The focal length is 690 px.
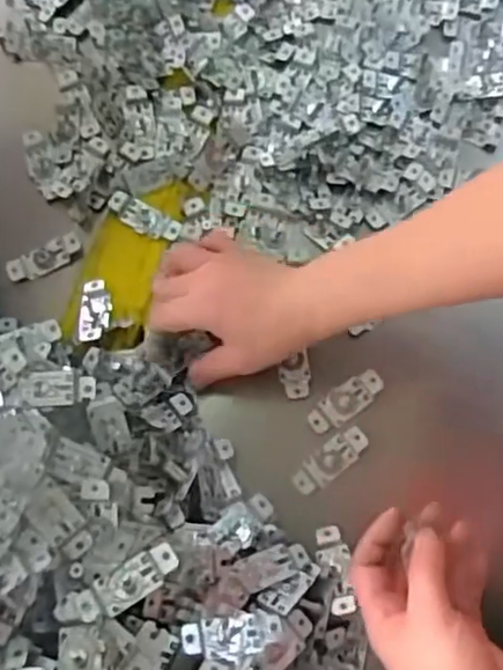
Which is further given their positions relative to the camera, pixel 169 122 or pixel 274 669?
pixel 169 122

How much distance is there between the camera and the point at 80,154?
0.604 m

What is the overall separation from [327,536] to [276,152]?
32.1cm

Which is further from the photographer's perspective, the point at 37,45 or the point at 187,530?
the point at 37,45

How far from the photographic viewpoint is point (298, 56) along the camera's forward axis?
0.633 meters

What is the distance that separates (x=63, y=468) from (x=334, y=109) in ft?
1.251

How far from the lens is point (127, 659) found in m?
0.401

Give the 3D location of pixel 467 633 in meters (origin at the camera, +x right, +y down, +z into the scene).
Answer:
(0.121, 0.167, 0.378)

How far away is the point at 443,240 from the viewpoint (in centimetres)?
43.3

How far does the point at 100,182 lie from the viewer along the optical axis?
592 mm

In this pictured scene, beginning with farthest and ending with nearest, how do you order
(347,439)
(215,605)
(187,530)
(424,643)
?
(347,439) > (187,530) > (215,605) > (424,643)

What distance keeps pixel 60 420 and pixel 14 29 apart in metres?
0.381

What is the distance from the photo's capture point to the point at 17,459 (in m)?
0.419

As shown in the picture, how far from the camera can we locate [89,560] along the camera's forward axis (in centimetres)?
42.3

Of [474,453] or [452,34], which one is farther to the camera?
[452,34]

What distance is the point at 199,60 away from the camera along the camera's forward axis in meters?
0.617

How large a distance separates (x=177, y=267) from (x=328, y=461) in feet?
0.616

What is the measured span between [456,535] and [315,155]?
12.96 inches

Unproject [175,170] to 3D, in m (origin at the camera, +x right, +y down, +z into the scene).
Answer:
(-0.066, -0.140, 0.597)

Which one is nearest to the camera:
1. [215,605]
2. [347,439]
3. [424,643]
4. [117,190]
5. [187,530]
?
[424,643]

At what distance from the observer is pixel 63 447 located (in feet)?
1.494

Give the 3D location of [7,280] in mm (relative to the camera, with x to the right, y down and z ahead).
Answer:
(-207, -46, 585)

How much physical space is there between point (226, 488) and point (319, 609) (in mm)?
109
